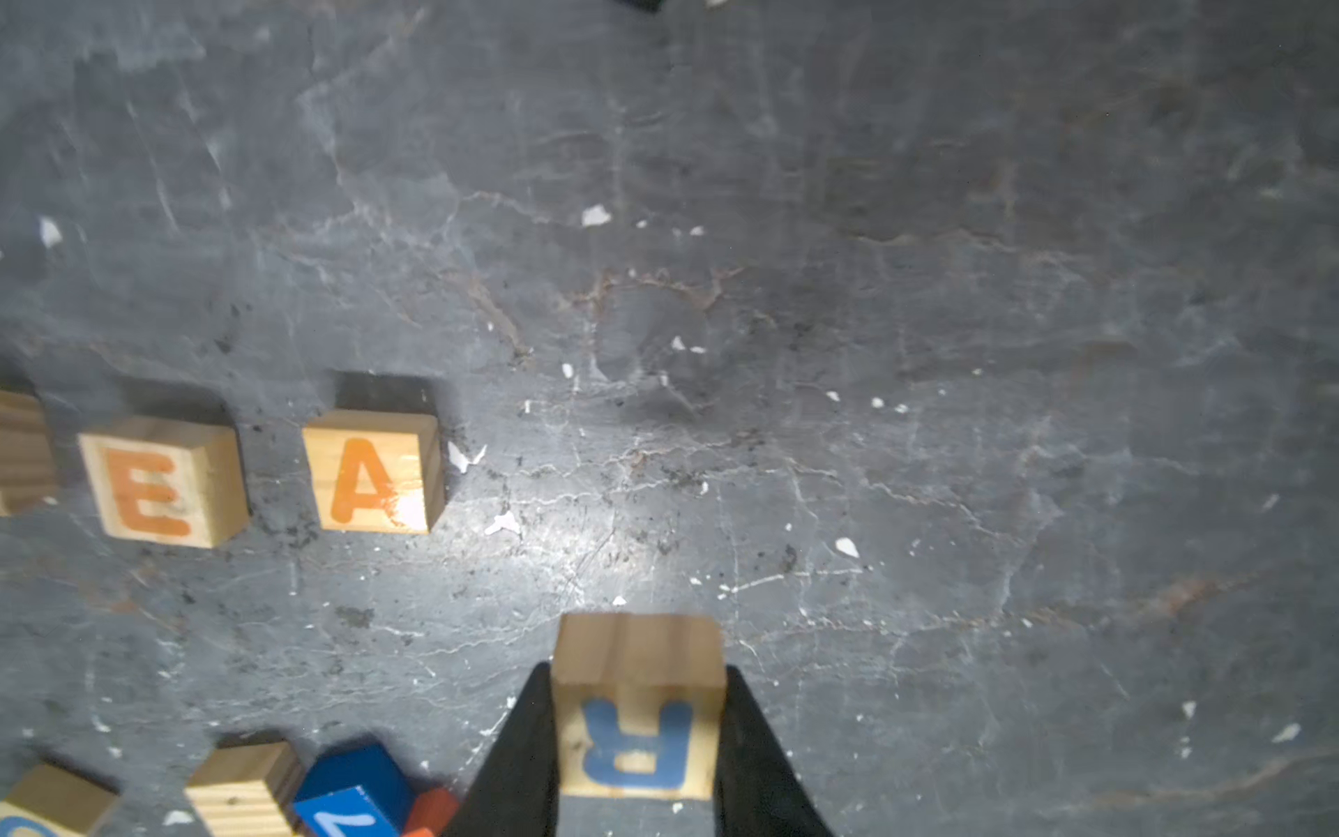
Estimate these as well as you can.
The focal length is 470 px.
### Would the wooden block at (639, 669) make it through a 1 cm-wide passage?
No

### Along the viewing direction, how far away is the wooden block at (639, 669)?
About 8.0 cm

